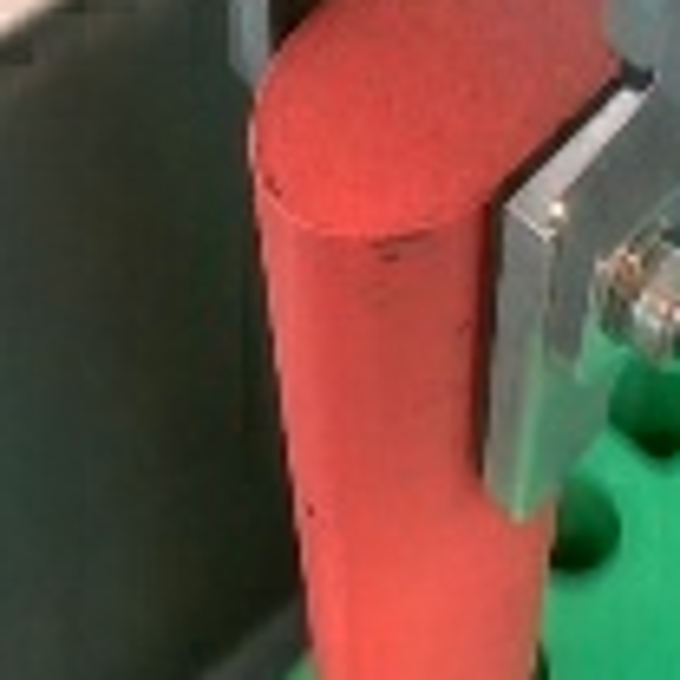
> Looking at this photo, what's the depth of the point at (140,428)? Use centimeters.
Around 26.7cm
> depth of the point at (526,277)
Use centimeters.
Around 11.2cm
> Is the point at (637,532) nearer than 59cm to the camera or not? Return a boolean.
True
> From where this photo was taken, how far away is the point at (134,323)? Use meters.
Around 0.258m
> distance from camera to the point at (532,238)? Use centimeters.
Around 10.8cm
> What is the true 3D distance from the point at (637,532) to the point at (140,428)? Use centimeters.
Around 13.2cm
